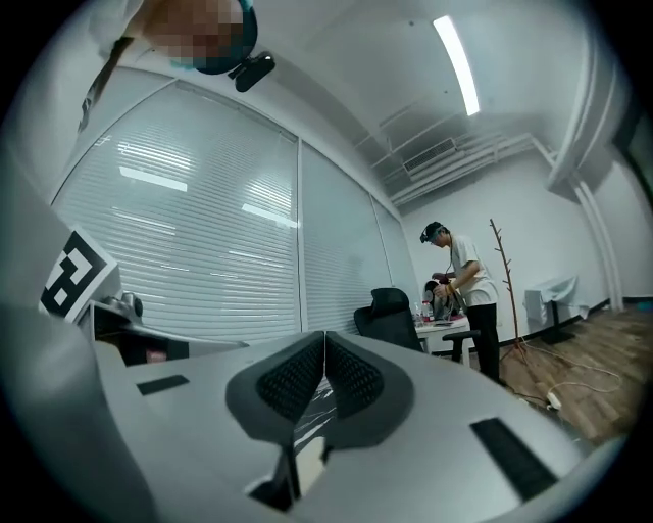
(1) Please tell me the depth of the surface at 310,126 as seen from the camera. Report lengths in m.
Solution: 1.30
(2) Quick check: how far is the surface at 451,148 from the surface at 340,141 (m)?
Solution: 1.60
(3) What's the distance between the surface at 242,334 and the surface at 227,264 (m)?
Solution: 0.26
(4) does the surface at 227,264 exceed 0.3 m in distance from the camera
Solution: yes
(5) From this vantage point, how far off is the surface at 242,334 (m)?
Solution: 0.46
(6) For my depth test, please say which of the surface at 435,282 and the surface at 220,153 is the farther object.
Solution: surface at 435,282
